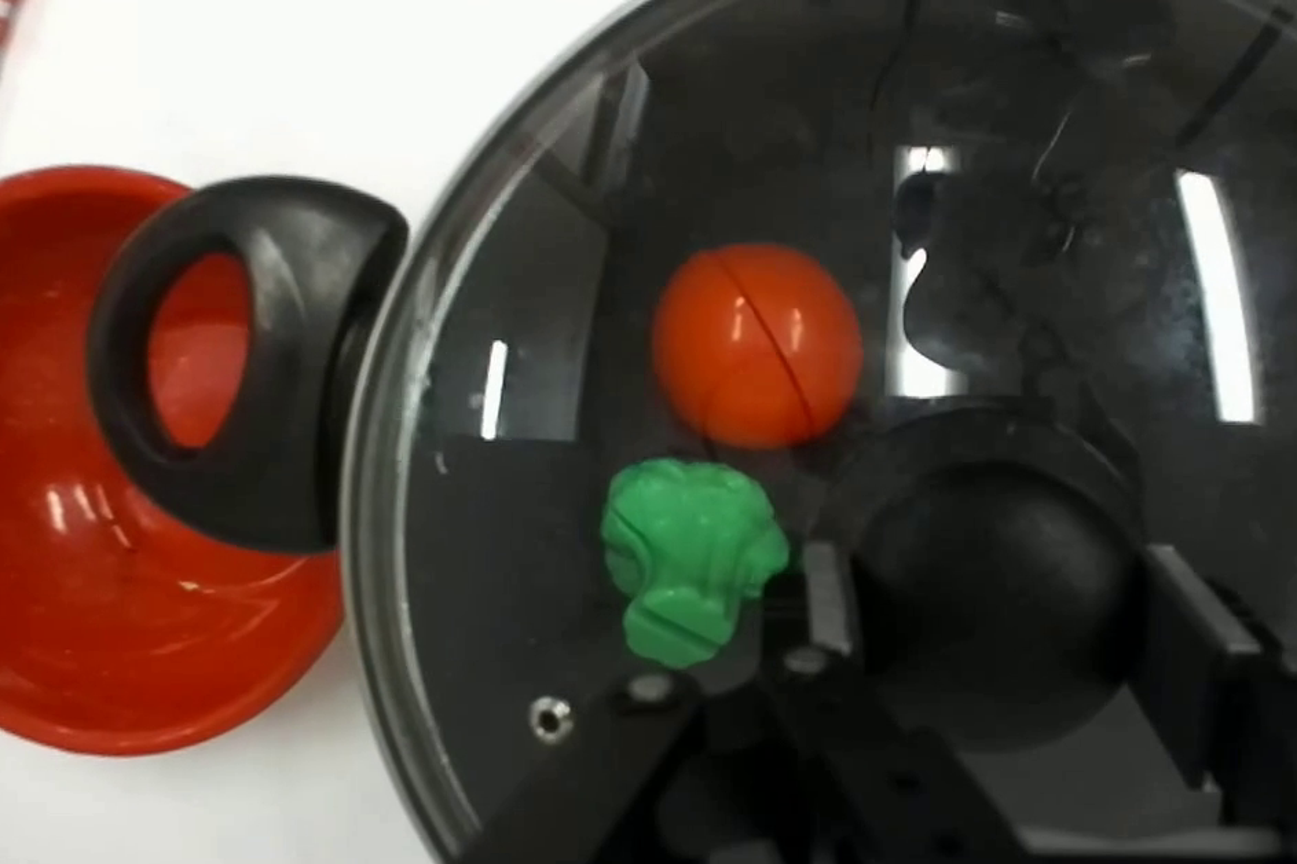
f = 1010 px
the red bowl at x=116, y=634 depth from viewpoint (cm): 31.4
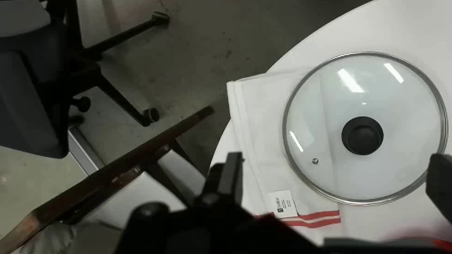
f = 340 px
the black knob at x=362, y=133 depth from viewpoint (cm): 47.4
